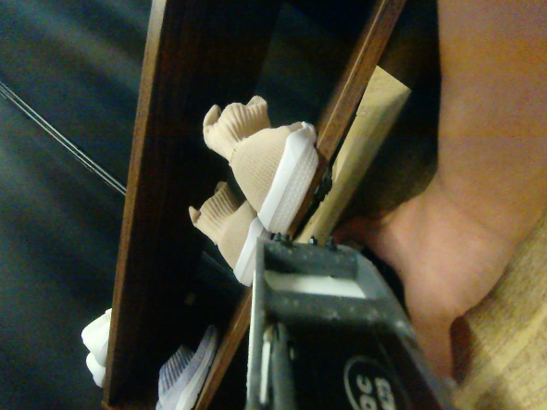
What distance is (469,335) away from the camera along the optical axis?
157mm

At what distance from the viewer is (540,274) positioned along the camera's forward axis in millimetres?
135

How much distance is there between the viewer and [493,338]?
14.4 centimetres

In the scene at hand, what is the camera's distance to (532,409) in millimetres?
115

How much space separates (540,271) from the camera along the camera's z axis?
13.4 cm

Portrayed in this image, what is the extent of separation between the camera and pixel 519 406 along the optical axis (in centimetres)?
12.1

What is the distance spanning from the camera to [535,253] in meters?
0.14

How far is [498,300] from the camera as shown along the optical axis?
148 millimetres

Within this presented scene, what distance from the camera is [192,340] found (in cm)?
32.8
